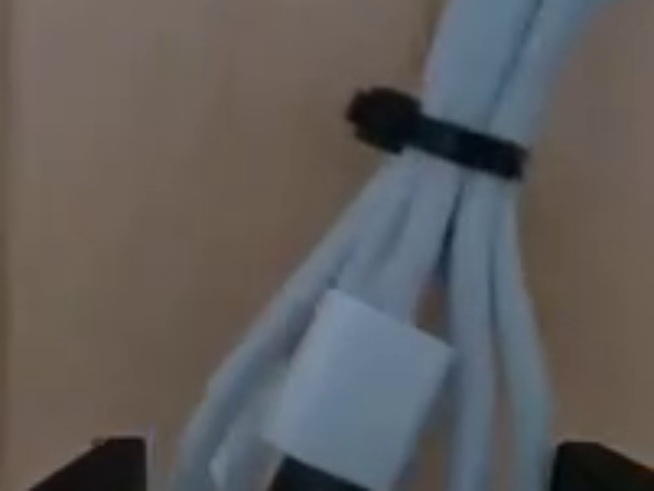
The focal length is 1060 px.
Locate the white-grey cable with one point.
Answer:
(421, 274)

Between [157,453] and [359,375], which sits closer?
[359,375]

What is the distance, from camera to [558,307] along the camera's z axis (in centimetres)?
13.6

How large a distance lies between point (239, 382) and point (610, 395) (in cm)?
5.5

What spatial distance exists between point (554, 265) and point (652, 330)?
0.016 meters

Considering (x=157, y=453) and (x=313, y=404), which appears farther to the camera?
(x=157, y=453)

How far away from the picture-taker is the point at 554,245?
13.5 cm

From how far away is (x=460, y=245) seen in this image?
0.368ft

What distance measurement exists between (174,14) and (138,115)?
0.040ft

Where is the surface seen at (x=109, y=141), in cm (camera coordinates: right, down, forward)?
(-2.6, -1.2, 12.3)

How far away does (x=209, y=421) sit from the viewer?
108mm

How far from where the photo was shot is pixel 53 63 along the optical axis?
0.395 feet

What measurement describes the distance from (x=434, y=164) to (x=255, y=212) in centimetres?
2.5

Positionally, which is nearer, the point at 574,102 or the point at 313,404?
the point at 313,404

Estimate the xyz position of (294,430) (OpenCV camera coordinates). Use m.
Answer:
(-0.003, 0.019, 0.104)

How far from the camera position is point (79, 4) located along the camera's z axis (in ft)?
0.395

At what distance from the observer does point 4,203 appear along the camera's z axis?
12.1 centimetres

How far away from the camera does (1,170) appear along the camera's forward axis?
0.395 feet
